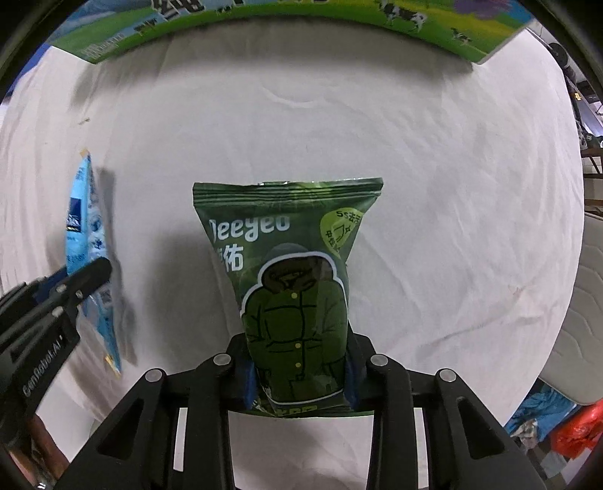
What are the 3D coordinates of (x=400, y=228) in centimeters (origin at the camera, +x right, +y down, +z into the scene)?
(6.5, -1.9, 14.1)

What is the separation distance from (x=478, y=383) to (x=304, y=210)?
254 millimetres

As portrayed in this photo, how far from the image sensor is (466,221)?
13.5cm

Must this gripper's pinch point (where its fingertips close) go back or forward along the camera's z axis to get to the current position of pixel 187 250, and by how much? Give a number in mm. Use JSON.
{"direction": "forward", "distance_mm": 27}

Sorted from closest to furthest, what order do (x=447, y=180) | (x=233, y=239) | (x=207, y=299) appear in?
(x=233, y=239) → (x=447, y=180) → (x=207, y=299)

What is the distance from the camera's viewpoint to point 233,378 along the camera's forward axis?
6.9 centimetres

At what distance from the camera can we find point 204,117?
5.37 inches

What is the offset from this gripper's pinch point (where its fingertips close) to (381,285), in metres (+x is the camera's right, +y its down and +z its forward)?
(0.054, -0.017, 0.020)

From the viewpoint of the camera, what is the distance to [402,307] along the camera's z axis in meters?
0.151

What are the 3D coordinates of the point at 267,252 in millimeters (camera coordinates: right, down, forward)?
(-10, -2, 70)

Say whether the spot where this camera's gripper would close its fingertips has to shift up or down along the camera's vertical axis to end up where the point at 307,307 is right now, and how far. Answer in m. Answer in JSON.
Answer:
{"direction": "up", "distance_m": 0.021}

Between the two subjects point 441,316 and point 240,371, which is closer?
point 240,371

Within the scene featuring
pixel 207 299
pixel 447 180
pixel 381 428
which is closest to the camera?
pixel 381 428

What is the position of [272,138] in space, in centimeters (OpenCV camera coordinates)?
(-1.8, -7.7, 13.7)

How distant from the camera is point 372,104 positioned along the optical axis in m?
0.126

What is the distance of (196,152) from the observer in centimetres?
14.2

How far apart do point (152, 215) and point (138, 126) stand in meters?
0.085

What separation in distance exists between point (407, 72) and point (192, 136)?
168 millimetres

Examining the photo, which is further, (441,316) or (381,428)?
(441,316)

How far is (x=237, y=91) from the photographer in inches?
5.14

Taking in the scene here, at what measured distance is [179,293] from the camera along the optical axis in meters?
0.163

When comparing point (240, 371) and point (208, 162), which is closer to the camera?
point (240, 371)

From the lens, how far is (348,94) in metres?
0.126

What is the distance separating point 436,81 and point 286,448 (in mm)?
380

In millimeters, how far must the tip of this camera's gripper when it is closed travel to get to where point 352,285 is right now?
44

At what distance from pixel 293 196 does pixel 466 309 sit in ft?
0.544

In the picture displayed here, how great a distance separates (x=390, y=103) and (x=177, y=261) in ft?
0.630
